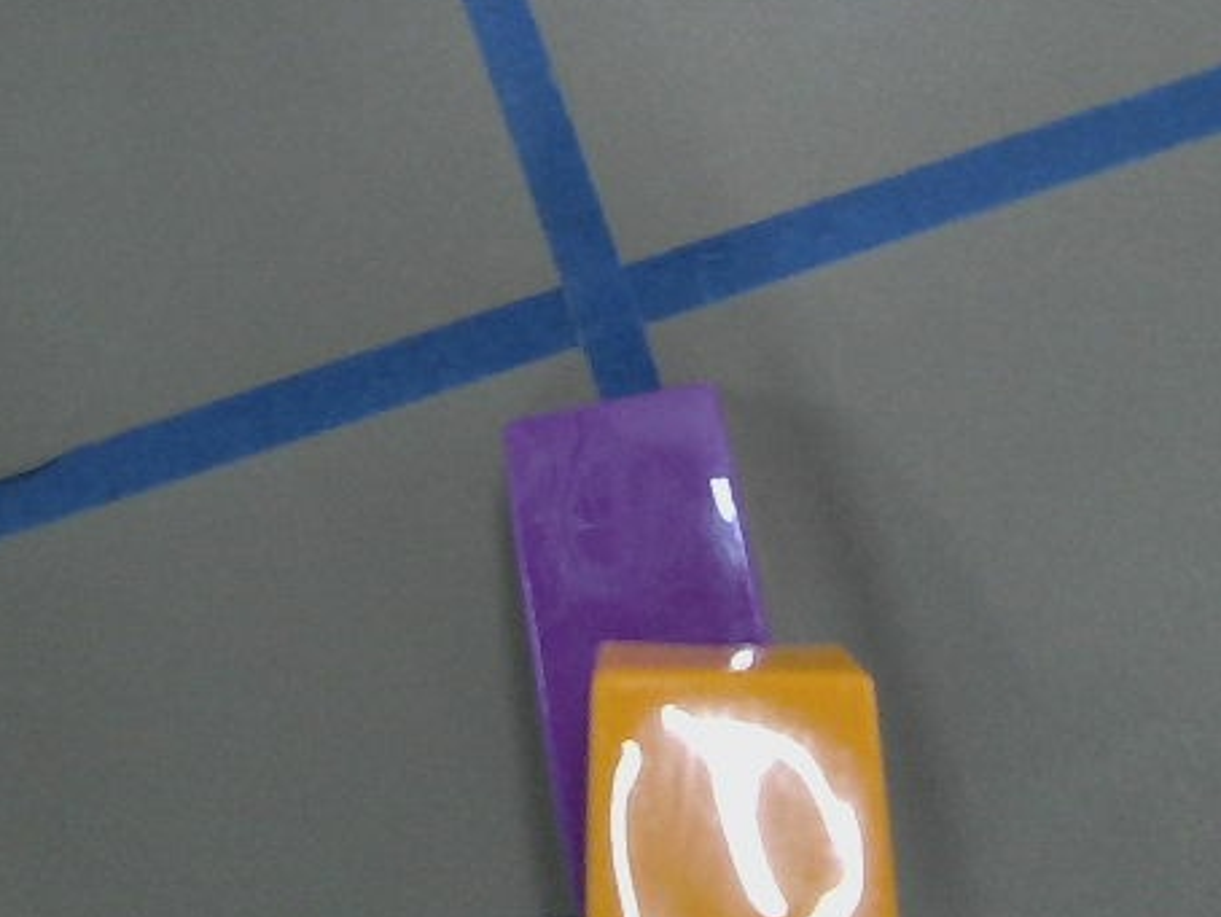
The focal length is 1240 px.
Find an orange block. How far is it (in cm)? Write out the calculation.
Pixel: (738, 829)
Edges: (590, 806), (886, 806)
Apparent span = 886 − 590 = 296 px
Real span ≈ 3.2 cm
Distance from the camera = focal length × real span / apparent span = 1240 × 3.2 / 296 = 13.4 cm
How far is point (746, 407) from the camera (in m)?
0.194
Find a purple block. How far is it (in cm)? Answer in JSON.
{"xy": [630, 525], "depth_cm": 17.2}
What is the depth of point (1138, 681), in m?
0.190
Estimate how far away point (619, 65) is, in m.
0.198
